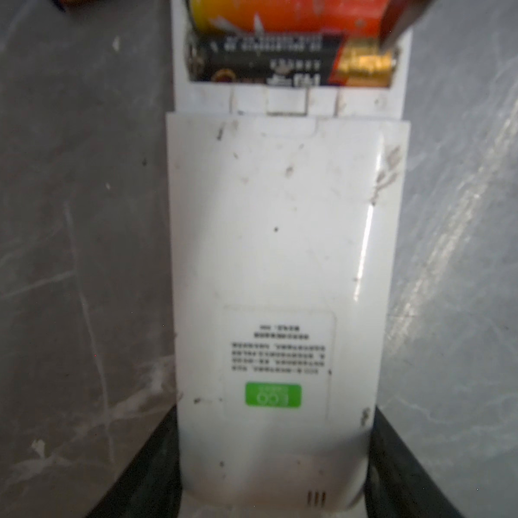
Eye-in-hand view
viewer distance to the orange-red battery at (x=351, y=17): 6.2 centimetres
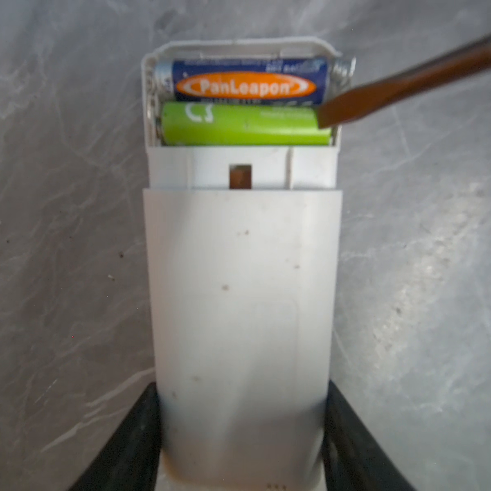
viewer distance to the orange label: 6.8 centimetres
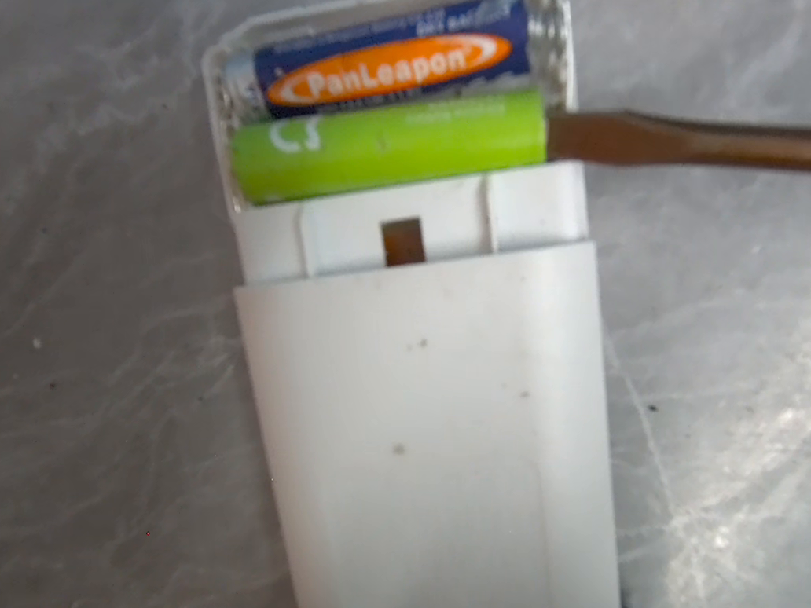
viewer distance to the orange label: 7.1 centimetres
